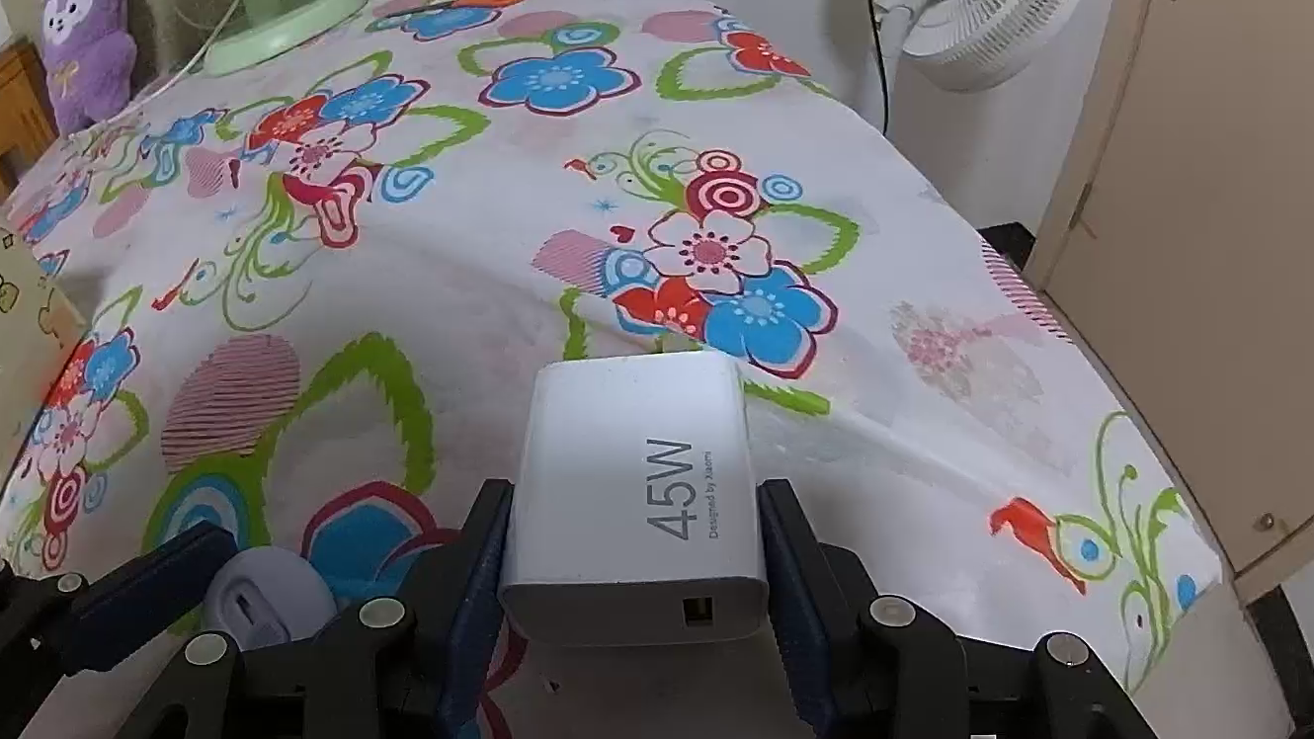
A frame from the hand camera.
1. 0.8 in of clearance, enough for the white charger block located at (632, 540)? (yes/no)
no
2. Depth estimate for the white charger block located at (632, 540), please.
3.8 in
